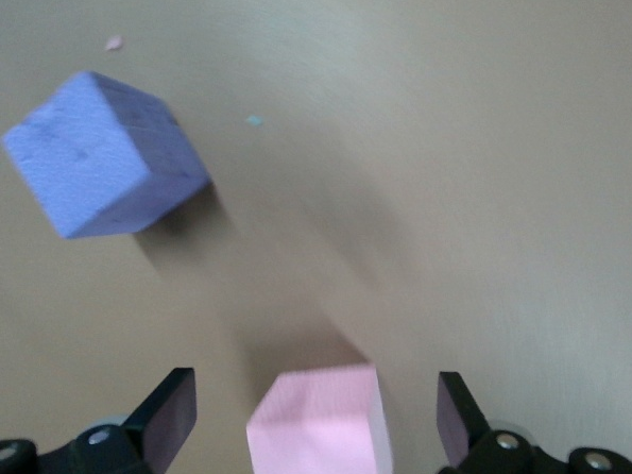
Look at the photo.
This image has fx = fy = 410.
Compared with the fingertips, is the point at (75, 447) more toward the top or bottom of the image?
bottom
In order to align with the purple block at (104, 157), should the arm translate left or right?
left
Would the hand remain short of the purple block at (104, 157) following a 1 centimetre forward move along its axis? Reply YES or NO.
YES
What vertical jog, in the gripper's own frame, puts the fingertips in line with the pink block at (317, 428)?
26 millimetres down
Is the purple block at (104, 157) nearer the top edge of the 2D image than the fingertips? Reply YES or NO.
YES
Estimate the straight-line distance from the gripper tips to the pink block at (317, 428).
31 millimetres
